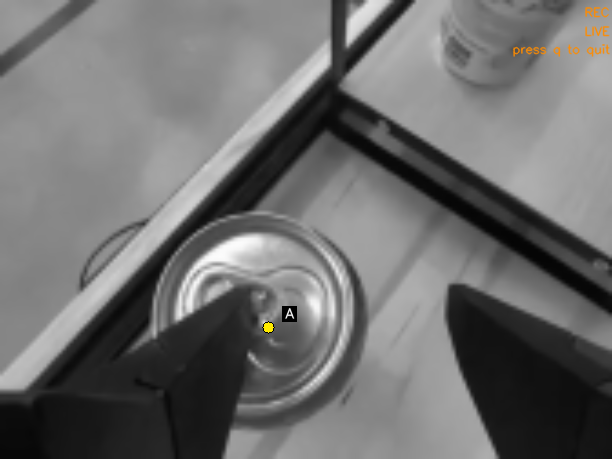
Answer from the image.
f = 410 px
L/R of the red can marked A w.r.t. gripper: left
